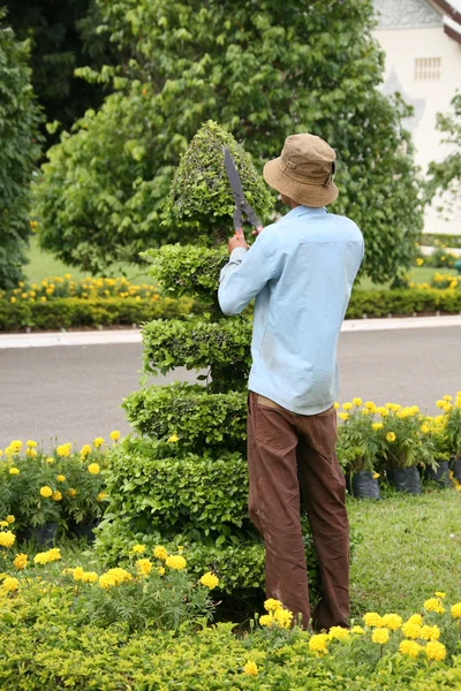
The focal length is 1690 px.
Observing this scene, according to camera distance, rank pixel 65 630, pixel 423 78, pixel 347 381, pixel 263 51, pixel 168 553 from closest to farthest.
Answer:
pixel 65 630
pixel 168 553
pixel 347 381
pixel 263 51
pixel 423 78

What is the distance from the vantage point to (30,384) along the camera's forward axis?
17141 mm

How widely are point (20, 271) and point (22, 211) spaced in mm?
837

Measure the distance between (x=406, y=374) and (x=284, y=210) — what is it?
24.5ft

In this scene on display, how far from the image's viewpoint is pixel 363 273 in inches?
1054

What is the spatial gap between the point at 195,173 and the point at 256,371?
44.1 inches

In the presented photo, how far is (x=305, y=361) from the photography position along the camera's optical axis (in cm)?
617

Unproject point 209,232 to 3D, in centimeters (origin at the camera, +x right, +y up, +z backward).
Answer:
(-9, 49, -730)

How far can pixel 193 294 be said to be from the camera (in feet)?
23.5

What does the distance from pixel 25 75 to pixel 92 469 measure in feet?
47.7

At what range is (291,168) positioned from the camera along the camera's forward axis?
628 cm

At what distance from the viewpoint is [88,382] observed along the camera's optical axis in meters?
17.3

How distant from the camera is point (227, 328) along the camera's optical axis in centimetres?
696

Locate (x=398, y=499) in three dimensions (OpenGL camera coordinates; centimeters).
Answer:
(106, -97, -1072)

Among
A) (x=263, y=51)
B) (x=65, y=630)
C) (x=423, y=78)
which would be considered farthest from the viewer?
(x=423, y=78)

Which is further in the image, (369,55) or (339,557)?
(369,55)

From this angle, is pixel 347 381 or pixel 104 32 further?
pixel 104 32

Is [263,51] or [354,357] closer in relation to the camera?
[354,357]

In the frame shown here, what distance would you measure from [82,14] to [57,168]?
32.8 metres

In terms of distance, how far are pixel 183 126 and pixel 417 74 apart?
25.9 meters

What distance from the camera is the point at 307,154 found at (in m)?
6.23

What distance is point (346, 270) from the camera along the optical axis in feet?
20.6

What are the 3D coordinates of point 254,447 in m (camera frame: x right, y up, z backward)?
(0.09, -0.39, -6.42)
